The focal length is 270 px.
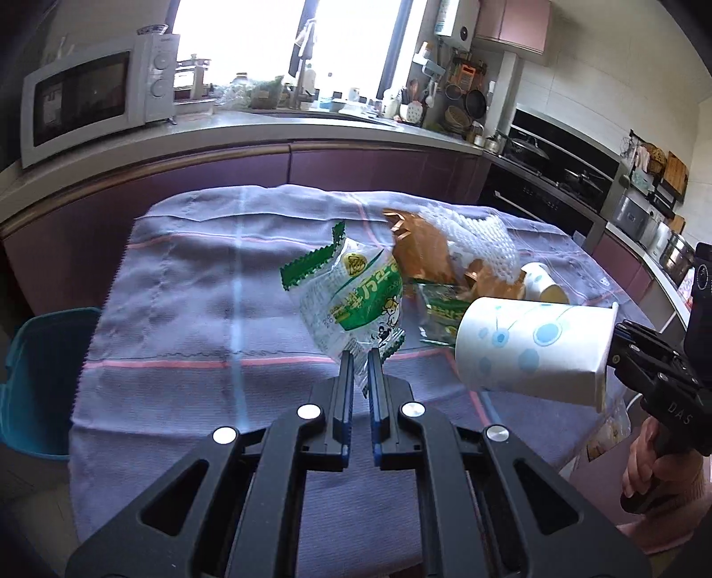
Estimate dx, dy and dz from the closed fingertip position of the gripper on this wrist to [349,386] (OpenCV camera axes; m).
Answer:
(-0.003, 0.001, -0.038)

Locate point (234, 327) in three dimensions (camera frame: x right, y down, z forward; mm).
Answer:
(-89, 29, 180)

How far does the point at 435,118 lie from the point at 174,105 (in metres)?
1.823

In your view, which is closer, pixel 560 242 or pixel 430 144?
pixel 560 242

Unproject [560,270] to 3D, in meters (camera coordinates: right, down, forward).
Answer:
(0.377, -0.031, 0.410)

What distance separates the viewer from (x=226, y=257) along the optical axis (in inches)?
9.05

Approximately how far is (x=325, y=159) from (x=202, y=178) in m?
0.340

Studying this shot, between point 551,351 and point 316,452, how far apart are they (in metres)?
0.105

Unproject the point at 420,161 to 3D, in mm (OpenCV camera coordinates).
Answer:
(256, -522, 1028)

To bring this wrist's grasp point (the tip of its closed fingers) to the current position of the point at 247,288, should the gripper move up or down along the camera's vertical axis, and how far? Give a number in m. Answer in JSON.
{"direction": "up", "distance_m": 0.034}

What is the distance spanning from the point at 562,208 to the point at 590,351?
167.1 centimetres

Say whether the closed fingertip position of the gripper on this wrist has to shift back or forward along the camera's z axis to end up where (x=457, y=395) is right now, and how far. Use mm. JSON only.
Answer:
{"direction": "forward", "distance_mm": 47}

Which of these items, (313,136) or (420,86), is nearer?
(313,136)

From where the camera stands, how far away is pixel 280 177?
615mm

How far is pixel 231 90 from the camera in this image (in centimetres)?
76.8

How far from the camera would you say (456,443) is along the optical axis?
61 millimetres

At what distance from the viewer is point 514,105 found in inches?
59.04

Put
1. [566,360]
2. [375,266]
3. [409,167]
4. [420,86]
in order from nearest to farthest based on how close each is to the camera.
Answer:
[566,360] → [375,266] → [409,167] → [420,86]

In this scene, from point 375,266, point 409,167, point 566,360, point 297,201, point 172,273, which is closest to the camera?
point 566,360

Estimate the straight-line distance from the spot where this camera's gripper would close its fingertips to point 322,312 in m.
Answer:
0.029

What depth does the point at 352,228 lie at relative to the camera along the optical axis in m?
0.336

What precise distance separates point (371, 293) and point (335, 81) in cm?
136.8

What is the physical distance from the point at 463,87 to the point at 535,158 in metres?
0.837

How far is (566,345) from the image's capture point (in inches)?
3.73

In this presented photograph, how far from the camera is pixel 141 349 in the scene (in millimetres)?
141

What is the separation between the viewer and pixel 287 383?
15.8 cm
